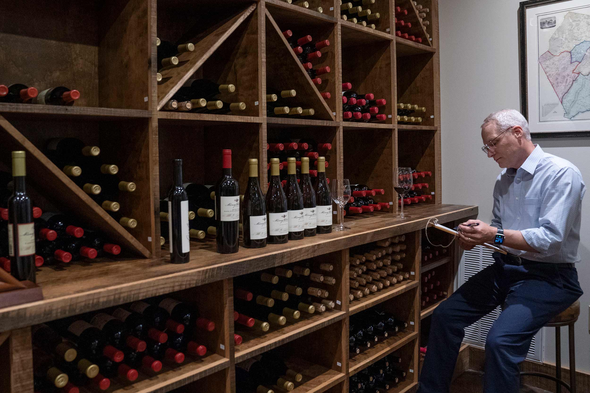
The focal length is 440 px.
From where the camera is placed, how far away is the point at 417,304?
2596mm

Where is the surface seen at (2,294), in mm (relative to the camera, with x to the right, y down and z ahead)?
(-699, 234, 1052)

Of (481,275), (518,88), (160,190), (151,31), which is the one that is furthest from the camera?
(518,88)

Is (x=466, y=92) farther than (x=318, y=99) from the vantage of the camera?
Yes

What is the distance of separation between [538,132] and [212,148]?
6.84 ft

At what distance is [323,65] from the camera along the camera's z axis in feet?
7.75

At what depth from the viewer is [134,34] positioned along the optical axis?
5.36ft

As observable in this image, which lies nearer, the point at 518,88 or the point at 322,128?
the point at 322,128

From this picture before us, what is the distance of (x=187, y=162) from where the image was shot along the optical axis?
2.19m

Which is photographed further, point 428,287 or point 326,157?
point 428,287

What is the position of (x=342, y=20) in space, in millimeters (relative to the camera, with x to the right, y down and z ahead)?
(252, -939, 2352)

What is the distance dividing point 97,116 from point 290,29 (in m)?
1.33

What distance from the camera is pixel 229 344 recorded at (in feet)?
5.08

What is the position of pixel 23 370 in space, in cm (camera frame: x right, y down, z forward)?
(-68, 43, 110)

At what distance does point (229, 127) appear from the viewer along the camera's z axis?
6.80ft

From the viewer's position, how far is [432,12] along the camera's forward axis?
314cm

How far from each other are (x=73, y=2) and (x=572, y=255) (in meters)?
2.55

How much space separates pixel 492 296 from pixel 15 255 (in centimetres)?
221

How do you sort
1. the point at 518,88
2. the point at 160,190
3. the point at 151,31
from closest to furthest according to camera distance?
the point at 151,31, the point at 160,190, the point at 518,88

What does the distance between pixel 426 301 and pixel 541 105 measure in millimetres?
1477

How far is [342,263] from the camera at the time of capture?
80.2 inches

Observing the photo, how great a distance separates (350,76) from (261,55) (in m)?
1.19

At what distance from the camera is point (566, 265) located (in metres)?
2.22
